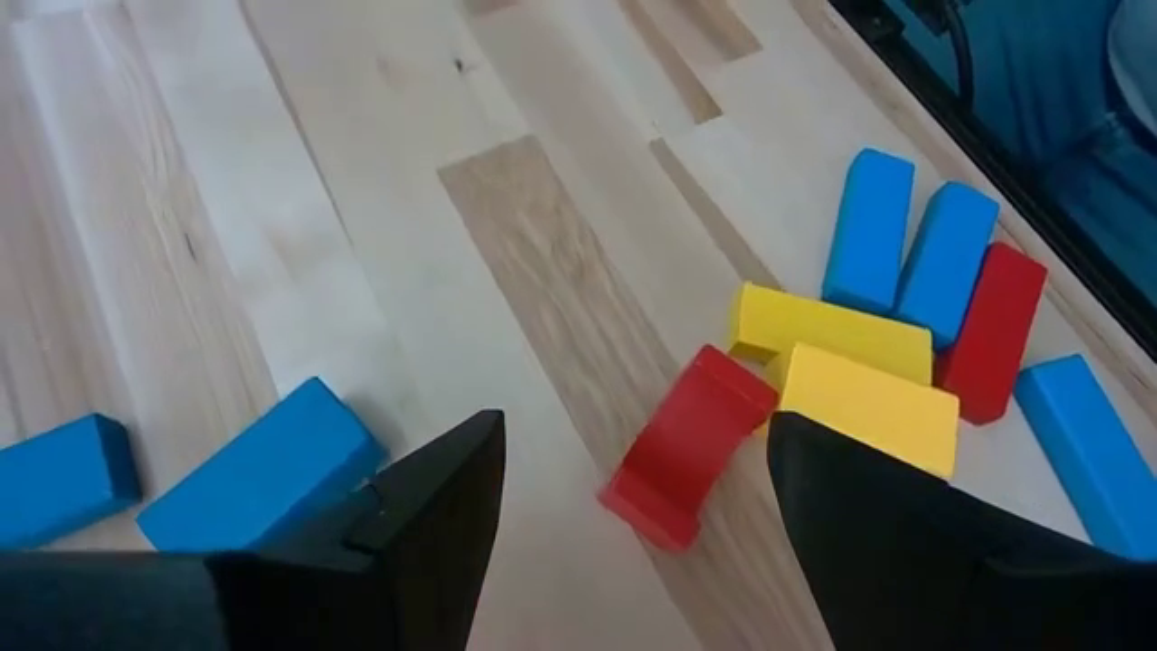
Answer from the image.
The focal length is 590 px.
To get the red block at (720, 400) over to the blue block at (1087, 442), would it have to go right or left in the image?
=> Right
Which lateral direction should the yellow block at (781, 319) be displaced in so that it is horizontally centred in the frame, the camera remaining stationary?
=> Left
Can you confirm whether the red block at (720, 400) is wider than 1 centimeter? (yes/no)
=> Yes
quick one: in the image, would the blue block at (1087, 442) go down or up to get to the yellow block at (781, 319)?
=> Up
